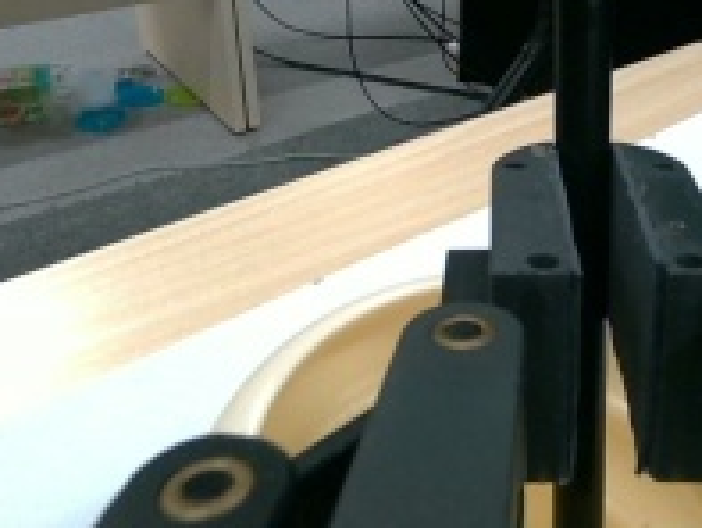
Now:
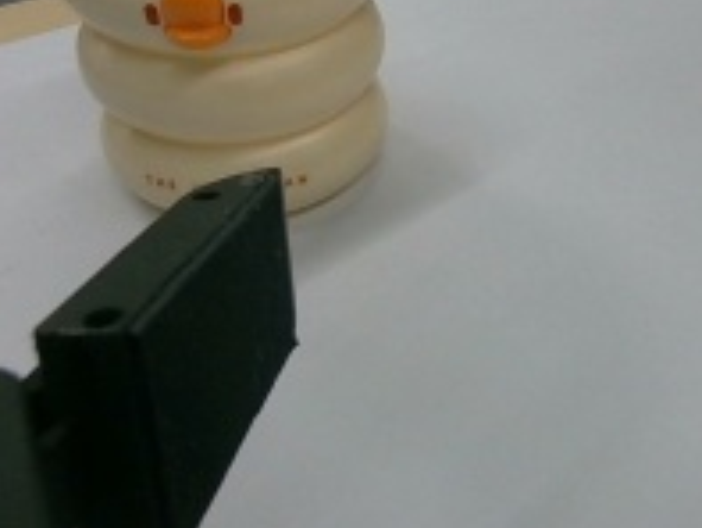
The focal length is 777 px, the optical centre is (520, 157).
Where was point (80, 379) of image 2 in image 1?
on the gripper
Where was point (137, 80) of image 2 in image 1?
out of view
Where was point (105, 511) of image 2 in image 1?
on the gripper
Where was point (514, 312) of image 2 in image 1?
out of view
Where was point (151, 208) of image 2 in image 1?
out of view
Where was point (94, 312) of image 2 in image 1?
on the gripper
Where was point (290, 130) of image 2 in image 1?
out of view
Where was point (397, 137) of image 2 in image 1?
out of view
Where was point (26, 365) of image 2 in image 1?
out of view
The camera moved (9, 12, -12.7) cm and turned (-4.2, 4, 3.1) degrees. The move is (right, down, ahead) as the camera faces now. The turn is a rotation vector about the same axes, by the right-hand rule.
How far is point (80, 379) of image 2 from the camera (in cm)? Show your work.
Match in image 1: it moves with the camera, so can't triangulate
Estimated depth ~ 6.3 cm
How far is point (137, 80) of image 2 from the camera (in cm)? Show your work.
Match in image 1: out of view, so can't triangulate
Estimated depth ~ 23.5 cm
